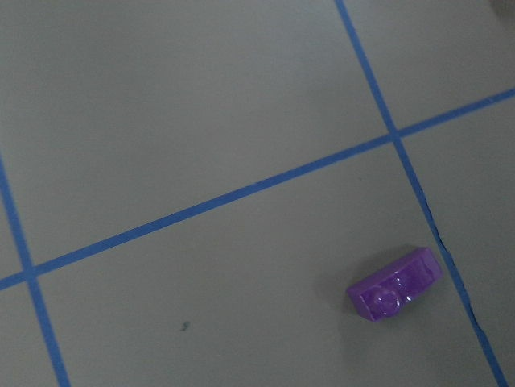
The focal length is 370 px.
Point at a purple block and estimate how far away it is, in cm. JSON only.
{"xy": [380, 294], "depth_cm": 34.5}
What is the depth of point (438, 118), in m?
0.425
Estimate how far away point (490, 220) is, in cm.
41.4
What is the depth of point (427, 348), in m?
0.388
